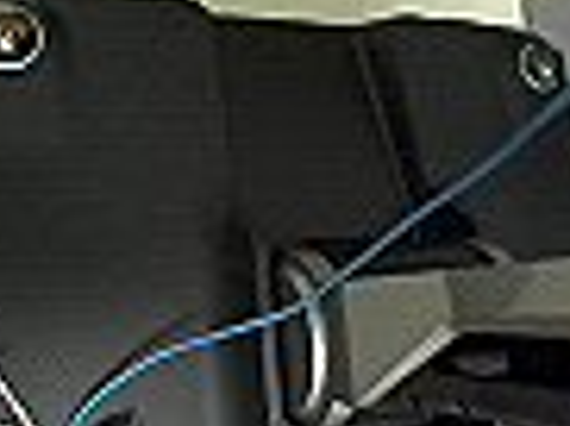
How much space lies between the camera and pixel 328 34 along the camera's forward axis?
0.607 metres

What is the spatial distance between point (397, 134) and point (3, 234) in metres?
0.373

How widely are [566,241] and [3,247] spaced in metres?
0.528

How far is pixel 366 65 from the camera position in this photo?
605 millimetres

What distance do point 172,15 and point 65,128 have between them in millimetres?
139

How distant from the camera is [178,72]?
46.8cm

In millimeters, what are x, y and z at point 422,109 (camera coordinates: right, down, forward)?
(133, -102, 570)

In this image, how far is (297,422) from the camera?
386mm

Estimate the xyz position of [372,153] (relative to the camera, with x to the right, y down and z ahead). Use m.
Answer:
(0.085, -0.059, 0.572)

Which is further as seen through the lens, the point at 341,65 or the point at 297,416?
the point at 341,65

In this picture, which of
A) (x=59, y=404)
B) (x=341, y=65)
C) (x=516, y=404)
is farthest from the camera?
(x=341, y=65)

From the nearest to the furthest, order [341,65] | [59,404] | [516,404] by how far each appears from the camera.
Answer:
[516,404] → [59,404] → [341,65]

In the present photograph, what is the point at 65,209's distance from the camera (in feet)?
1.345

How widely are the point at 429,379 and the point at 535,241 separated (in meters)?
0.315

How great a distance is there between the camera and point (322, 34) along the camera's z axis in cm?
60.4

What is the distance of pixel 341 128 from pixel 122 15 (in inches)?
9.19

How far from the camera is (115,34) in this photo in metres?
0.456

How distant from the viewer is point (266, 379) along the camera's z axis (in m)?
0.396

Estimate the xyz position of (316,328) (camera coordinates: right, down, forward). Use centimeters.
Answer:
(1.9, 7.4, 37.2)

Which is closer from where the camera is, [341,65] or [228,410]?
[228,410]

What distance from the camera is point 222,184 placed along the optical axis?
0.452m

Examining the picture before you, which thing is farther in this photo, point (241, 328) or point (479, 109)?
point (479, 109)

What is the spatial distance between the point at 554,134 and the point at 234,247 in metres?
0.397
